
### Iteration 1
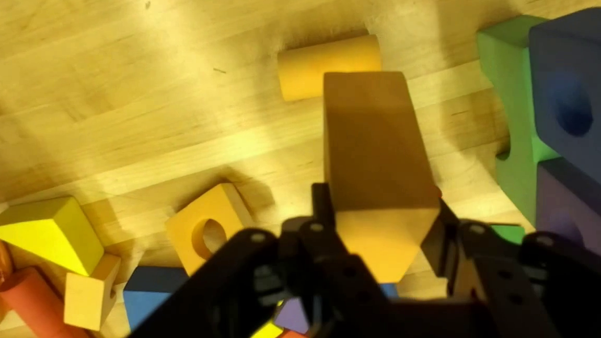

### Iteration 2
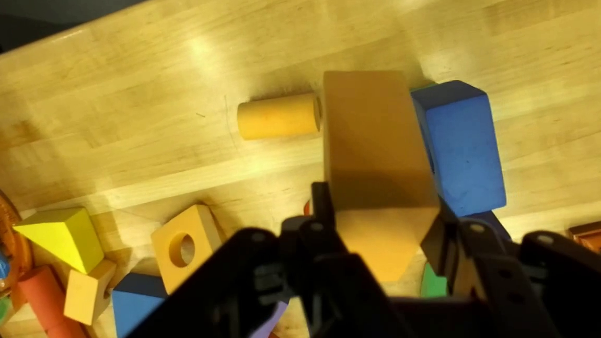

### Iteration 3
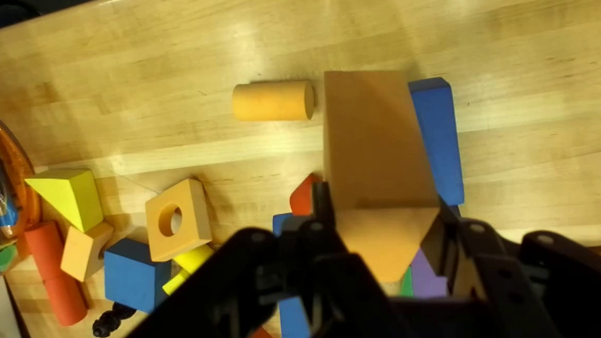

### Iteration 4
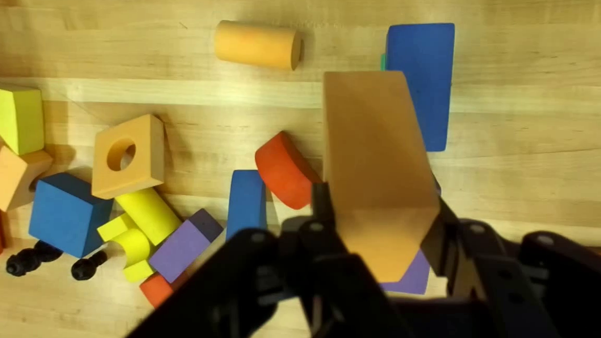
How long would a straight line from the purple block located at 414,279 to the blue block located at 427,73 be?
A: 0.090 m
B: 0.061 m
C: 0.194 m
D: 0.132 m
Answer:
D: 0.132 m
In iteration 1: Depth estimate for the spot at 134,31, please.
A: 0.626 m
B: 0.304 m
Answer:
B: 0.304 m
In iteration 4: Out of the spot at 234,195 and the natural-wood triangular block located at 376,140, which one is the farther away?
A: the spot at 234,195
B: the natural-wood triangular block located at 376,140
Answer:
A: the spot at 234,195
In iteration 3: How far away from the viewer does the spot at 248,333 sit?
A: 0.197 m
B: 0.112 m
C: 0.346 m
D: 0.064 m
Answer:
B: 0.112 m
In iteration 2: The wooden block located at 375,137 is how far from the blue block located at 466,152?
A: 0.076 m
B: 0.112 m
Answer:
B: 0.112 m
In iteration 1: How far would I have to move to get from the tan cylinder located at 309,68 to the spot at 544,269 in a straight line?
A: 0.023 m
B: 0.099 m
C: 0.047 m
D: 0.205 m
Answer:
D: 0.205 m
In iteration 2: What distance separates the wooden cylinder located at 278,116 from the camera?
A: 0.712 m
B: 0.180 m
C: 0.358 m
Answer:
C: 0.358 m
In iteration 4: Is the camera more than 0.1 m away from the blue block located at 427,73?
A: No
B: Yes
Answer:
B: Yes
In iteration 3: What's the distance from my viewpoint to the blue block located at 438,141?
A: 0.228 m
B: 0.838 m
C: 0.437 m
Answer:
A: 0.228 m
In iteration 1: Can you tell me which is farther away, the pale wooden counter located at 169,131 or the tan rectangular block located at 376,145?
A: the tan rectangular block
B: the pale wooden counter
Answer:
B: the pale wooden counter
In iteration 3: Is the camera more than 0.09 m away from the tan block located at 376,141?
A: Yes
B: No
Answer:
A: Yes
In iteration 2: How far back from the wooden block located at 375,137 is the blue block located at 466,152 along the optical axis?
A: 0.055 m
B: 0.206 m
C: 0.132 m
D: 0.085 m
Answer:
D: 0.085 m
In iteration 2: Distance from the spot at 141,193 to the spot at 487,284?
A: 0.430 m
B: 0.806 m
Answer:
A: 0.430 m
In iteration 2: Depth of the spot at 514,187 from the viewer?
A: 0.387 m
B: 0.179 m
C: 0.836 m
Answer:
A: 0.387 m
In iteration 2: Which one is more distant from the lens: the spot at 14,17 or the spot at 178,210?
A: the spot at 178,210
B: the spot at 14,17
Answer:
B: the spot at 14,17
